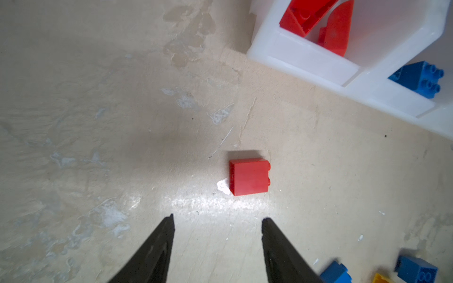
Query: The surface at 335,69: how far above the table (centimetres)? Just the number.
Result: 4.0
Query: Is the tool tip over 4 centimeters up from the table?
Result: Yes
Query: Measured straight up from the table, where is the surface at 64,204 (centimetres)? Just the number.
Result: 0.0
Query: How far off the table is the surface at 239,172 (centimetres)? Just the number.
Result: 1.5
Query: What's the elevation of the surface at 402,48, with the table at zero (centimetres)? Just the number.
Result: 6.7
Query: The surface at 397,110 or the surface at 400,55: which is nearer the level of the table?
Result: surface at 397,110
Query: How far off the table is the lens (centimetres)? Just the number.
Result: 15.9
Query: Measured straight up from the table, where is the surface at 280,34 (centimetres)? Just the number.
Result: 4.4
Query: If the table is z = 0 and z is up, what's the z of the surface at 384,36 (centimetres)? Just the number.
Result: 5.7
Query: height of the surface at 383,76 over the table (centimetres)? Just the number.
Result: 5.1
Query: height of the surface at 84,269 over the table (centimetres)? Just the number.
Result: 0.0
